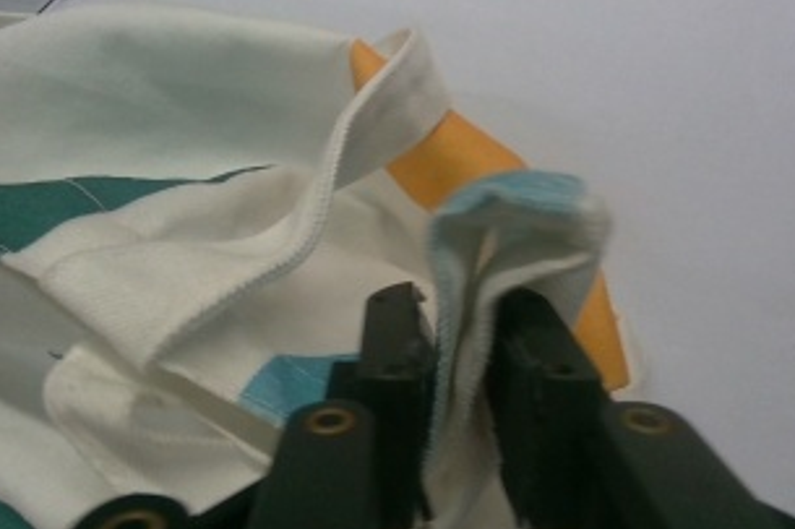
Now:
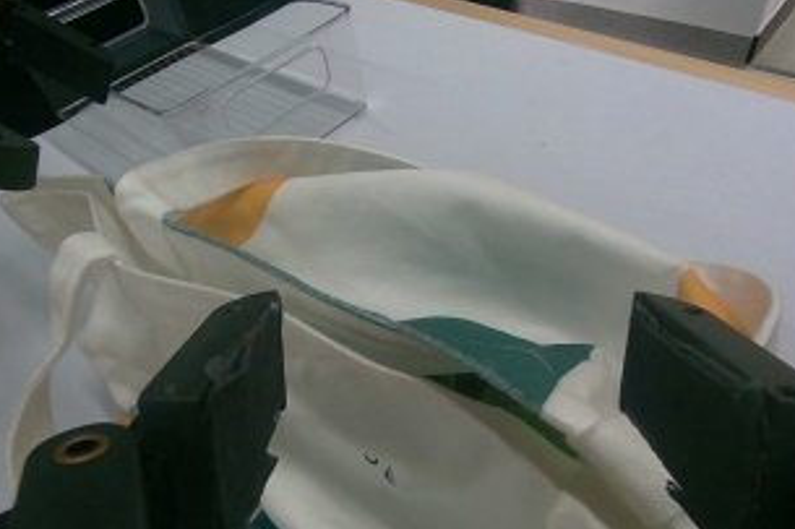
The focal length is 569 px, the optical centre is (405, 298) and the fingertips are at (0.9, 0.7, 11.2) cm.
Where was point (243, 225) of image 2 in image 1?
out of view
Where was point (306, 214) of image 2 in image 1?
out of view
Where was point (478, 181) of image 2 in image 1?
[121, 8]
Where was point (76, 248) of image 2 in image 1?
out of view
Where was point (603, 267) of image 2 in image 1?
[275, 67]
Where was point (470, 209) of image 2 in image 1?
[121, 43]
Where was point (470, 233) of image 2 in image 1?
[137, 72]
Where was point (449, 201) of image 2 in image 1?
[95, 40]
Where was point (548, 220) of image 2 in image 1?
[203, 29]
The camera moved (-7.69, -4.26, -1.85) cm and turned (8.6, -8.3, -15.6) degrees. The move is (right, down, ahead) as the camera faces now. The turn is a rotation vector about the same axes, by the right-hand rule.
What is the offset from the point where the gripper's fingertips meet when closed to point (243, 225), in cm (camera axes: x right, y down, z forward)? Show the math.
In image 1: out of view, so can't triangulate
Depth by eye ~ 27.5 cm
Right of the camera = (x - centre x) * depth / focal length = (243 - 405) * 27.5 / 569 = -7.8 cm
Down from the camera = (y - centre y) * depth / focal length = (225 - 298) * 27.5 / 569 = -3.5 cm
From the fingertips = (right, down, depth) - fingertips = (-7.8, -3.5, 27.5) - (0.9, 0.7, 11.2) = (-8.7, -4.2, 16.3) cm
Would closing now pinch that exact spot? no
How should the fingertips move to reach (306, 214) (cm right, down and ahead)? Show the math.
In image 1: out of view, so can't triangulate
Depth by eye ~ 27.4 cm
Right of the camera = (x - centre x) * depth / focal length = (306 - 405) * 27.4 / 569 = -4.8 cm
Down from the camera = (y - centre y) * depth / focal length = (214 - 298) * 27.4 / 569 = -4.0 cm
From the fingertips = (right, down, depth) - fingertips = (-4.8, -4.0, 27.4) - (0.9, 0.7, 11.2) = (-5.7, -4.7, 16.2) cm
Would closing now pinch that exact spot? no
